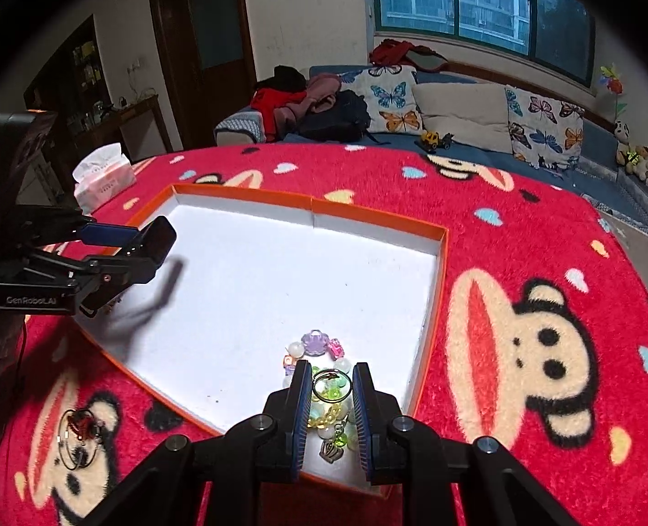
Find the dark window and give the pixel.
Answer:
[484, 12]

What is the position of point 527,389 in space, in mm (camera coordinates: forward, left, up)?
(131, -132, -77)

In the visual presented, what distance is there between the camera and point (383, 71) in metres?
1.329

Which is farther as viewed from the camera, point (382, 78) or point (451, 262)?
point (382, 78)

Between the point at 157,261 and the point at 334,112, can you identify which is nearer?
the point at 157,261

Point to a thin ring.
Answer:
(331, 386)

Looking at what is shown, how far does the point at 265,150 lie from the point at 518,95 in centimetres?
164.5

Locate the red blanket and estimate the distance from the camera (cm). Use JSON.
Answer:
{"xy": [533, 234], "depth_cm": 23.2}

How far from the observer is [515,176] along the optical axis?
325mm

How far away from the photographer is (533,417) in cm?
11.6

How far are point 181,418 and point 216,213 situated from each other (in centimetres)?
20.7

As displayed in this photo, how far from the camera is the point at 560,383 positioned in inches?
4.93

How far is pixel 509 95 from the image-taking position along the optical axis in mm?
1165

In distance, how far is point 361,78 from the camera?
1.360 metres

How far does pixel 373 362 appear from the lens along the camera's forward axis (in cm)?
15.9

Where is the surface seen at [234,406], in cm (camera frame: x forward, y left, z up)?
(14.3, 5.4, -8.3)

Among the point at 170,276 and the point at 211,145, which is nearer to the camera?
the point at 170,276

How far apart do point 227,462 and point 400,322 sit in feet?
0.473

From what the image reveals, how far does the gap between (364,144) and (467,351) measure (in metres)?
1.268

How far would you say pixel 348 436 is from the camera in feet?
0.405
